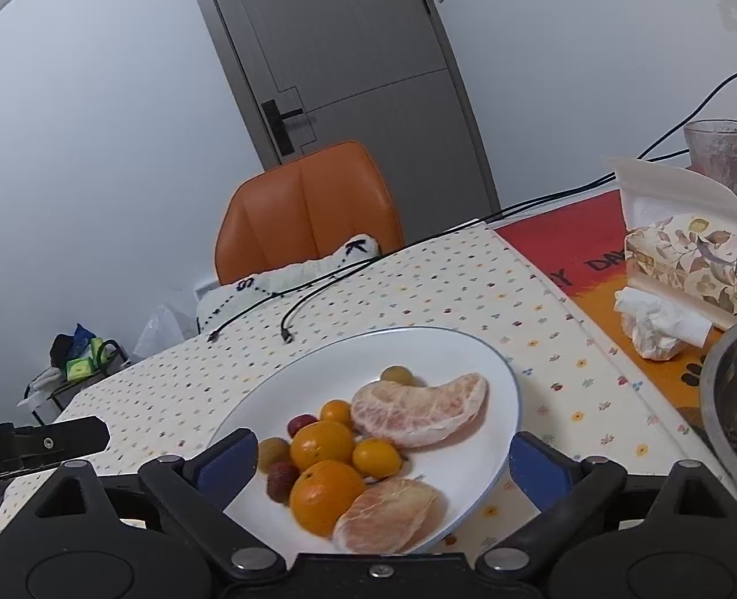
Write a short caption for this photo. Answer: Gripper over a plate of fruit
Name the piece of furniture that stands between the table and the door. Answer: An orange-brown chair
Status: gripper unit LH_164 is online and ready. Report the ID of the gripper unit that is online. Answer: The gripper unit that is online is LH_164.
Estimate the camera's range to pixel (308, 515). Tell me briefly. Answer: Estimated at 0.6 feet.
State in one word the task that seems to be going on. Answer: Grasping
